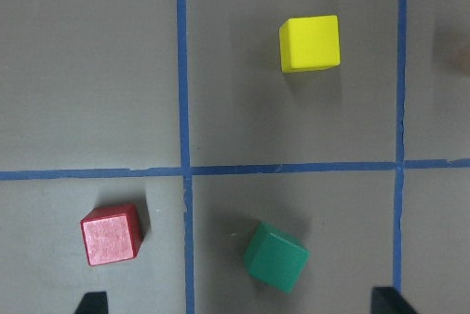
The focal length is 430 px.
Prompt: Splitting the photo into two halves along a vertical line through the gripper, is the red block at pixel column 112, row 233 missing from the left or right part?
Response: right

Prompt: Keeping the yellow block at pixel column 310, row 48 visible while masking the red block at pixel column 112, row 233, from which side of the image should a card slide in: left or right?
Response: left

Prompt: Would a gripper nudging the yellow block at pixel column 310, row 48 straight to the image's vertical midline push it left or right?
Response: left

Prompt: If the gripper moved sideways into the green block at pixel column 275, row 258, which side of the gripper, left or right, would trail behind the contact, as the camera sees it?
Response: left

